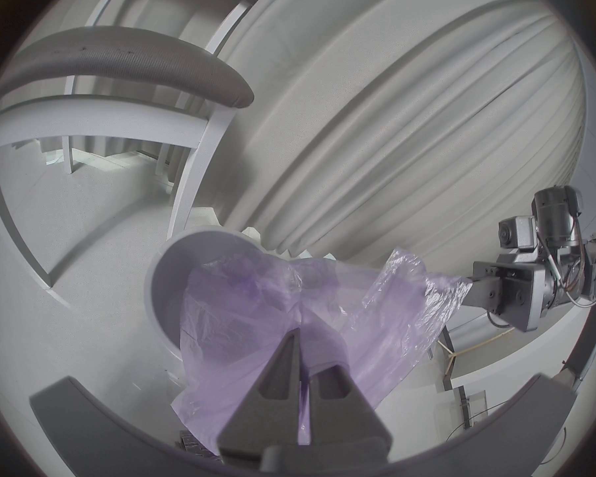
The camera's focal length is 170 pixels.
(1) Let me know the depth of point 260,231.
Solution: 652 mm
(2) What is the distance between the camera and point 217,118?
Solution: 160 mm
(3) Between point 217,118 and point 281,243, what's the distance?
Solution: 501 mm
(4) Determine whether point 142,218 is positioned at a distance of less than 200 mm from the camera. Return a boolean.
Solution: False
(5) From where this photo was taken, how far away is point 316,203?
Solution: 500 mm
(6) Tell me how far into the scene point 390,171 sits, measured from the camera.
Solution: 448 mm
(7) dist point 142,218 to point 390,171?
Solution: 743 mm
(8) Checking: how far is point 267,139 from my camera right now?
Solution: 397 mm
